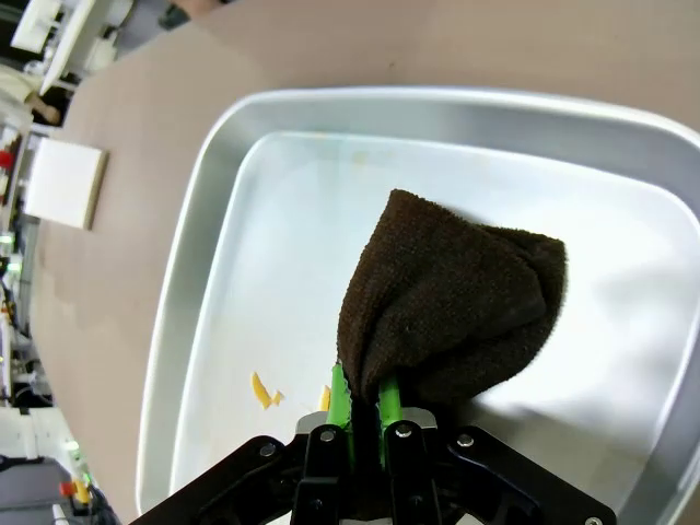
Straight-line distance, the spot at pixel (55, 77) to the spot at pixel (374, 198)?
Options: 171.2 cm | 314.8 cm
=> 171.2 cm
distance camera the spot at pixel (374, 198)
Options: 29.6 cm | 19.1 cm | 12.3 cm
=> 19.1 cm
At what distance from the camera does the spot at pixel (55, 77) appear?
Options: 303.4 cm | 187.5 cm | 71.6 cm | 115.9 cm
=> 115.9 cm
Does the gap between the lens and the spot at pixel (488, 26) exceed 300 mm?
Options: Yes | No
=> No
